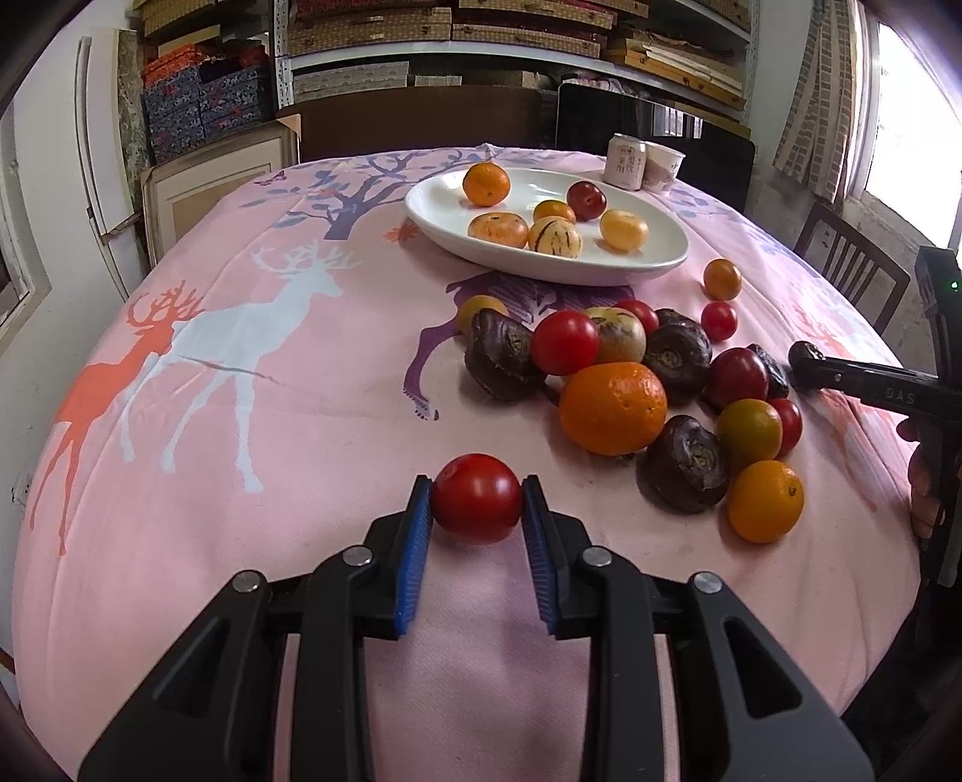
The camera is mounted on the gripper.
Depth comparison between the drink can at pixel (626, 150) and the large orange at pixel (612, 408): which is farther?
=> The drink can
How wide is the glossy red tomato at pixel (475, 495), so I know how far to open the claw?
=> Approx. 2.8 cm
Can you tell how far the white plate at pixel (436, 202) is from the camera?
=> Approx. 31.6 cm
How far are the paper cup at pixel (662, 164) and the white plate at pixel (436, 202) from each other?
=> Approx. 41.2 cm
